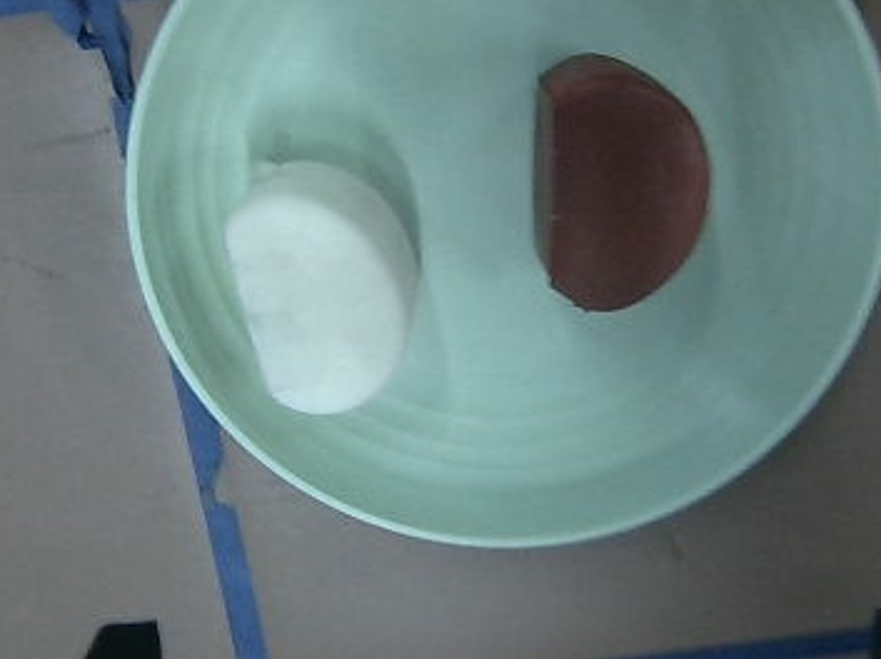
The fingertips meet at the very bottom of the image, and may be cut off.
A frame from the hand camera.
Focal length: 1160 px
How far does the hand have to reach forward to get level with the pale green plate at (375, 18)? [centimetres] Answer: 15.4 centimetres.
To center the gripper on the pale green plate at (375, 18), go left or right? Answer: Left.
